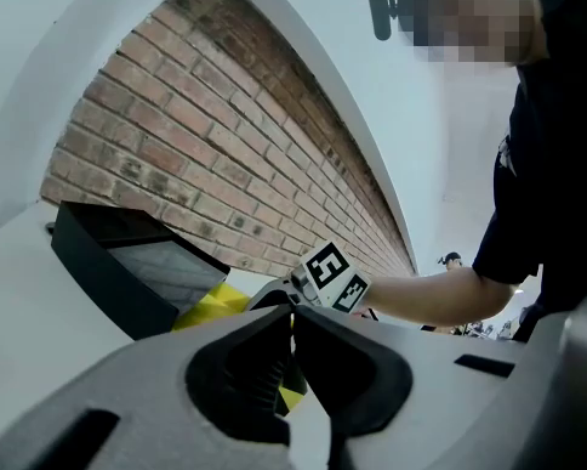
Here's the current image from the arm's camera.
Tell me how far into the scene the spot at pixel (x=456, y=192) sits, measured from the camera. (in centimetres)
That's 279.7 cm.
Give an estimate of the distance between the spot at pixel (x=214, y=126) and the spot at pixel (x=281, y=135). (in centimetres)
It comes to 22.2 cm.
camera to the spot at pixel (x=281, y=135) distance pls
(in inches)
21.1 in from the camera.
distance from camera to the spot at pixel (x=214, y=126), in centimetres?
Its depth is about 39.8 cm.
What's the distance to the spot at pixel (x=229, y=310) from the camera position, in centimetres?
That's 36.1 cm.
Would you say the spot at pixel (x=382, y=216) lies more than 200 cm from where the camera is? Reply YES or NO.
NO
